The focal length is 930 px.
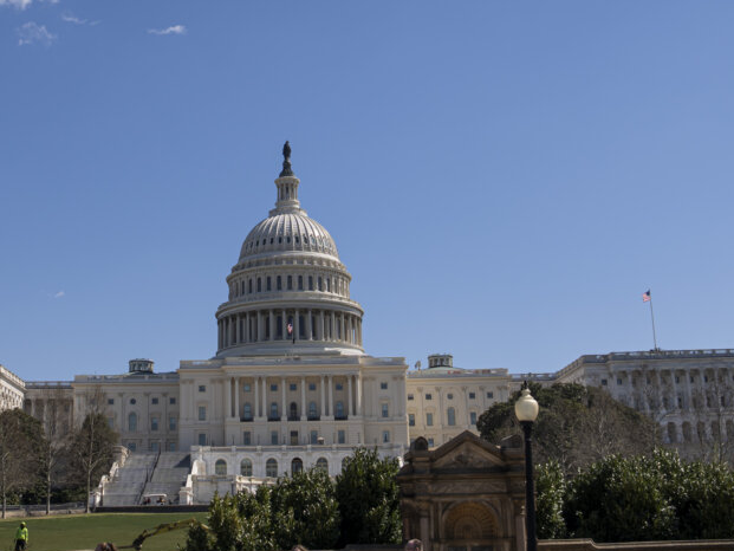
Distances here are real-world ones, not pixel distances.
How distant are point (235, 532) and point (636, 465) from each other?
1122 centimetres

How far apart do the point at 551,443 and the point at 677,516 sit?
56.0 metres

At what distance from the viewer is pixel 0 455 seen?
7563cm

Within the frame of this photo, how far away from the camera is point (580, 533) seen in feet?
83.3

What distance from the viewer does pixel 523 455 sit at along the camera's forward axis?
62.4 feet

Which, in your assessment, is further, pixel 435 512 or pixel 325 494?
pixel 325 494

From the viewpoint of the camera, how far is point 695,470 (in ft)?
84.5

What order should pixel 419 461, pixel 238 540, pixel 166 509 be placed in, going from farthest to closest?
pixel 166 509 > pixel 238 540 > pixel 419 461

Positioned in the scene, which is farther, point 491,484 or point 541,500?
point 541,500

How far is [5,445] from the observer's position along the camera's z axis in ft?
242

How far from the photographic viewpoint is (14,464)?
72748 mm

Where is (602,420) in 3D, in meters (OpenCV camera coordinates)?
(18.04, 11.24, 73.15)

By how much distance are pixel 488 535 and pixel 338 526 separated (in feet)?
20.1

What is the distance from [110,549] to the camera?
40.8 feet

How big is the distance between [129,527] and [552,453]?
39.9 metres

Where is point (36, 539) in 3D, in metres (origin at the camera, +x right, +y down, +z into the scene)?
(-15.45, 12.35, 41.88)

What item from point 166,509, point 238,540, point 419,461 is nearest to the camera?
point 419,461

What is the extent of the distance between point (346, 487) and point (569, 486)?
6.87 m

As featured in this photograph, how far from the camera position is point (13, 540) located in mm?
42030

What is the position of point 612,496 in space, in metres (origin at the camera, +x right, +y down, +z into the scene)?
(6.42, 5.81, 24.84)

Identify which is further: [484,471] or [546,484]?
[546,484]

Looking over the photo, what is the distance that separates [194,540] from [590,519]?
10505 millimetres

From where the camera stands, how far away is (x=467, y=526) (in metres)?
19.2
